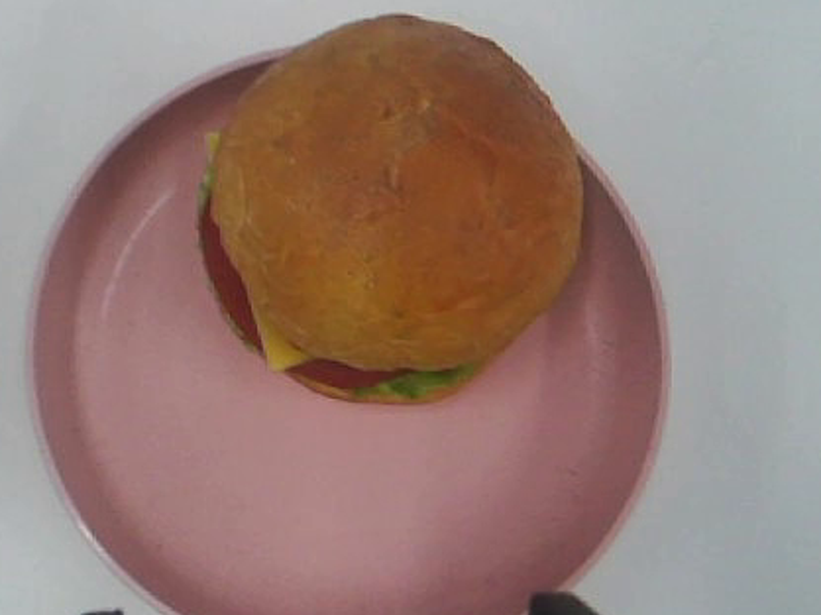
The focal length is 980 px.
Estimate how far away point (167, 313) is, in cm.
34.1
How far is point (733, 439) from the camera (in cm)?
35.2
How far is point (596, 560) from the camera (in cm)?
31.0
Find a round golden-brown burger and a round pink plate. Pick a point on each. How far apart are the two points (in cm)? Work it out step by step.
Round golden-brown burger: pixel (393, 199), depth ≈ 25.1 cm
Round pink plate: pixel (336, 549), depth ≈ 33.4 cm
Difference in the image plane ≈ 10.2 cm
Depth difference = 33.4 - 25.1 = 8.3 cm
Total distance = √(difference in the image plane² + depth difference²) = √(10.2² + 8.3²) = 13.2 cm
